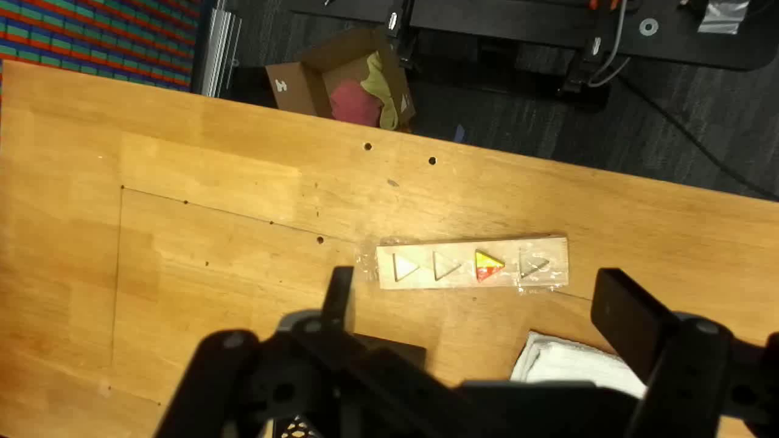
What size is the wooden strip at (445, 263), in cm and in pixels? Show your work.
Real size ≈ 21.7 cm
Edge pixels: (377, 265), (568, 261)
Size in the image = √((568 − 377)² + (265 − 261)²) = 191 px
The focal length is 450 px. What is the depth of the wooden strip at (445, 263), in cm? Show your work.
Distance from the camera = focal length × real size / size in the image = 450 × 21.7 / 191 = 51.1 cm
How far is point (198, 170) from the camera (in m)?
0.590
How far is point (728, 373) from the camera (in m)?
0.093
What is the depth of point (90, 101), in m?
0.612
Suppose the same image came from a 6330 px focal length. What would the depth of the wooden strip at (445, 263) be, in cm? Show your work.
Distance from the camera = focal length × real size / size in the image = 6330 × 21.7 / 191 = 719.2 cm
